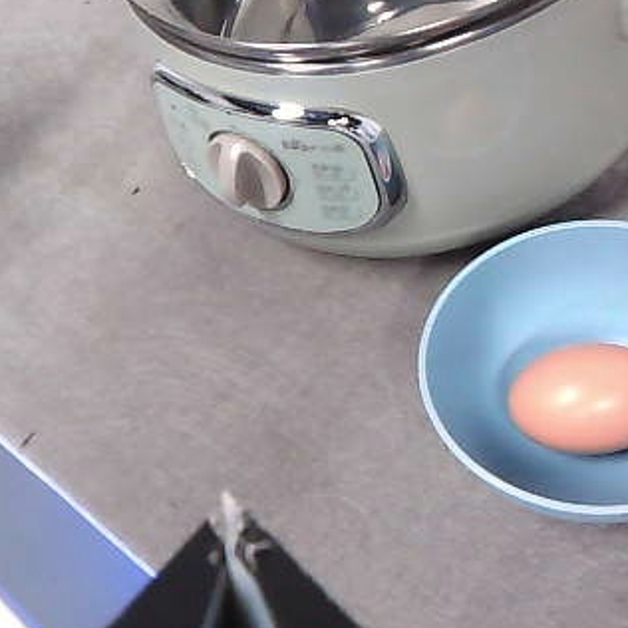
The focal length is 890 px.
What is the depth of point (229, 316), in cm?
44.9
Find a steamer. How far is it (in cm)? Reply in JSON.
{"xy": [416, 92], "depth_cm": 32.2}
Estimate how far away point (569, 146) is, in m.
0.360
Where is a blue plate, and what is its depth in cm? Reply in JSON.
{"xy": [466, 410], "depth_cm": 35.9}
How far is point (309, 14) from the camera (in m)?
0.466
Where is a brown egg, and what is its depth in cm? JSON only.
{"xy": [593, 396], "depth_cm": 33.8}
